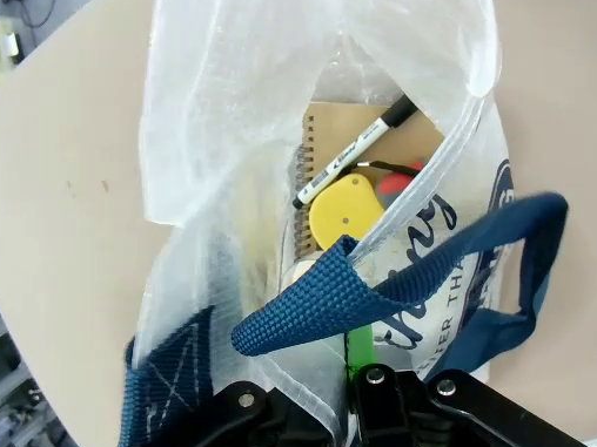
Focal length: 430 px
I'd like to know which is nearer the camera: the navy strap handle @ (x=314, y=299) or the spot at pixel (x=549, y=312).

The nearer one is the navy strap handle @ (x=314, y=299).

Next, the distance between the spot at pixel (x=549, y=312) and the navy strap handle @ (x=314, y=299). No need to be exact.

I'd say 30cm.

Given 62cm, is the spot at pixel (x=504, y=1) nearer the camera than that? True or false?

true

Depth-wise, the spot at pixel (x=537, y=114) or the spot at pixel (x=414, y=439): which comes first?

The spot at pixel (x=414, y=439) sits closer.

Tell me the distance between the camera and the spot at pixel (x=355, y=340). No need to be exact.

About 12cm from the camera.

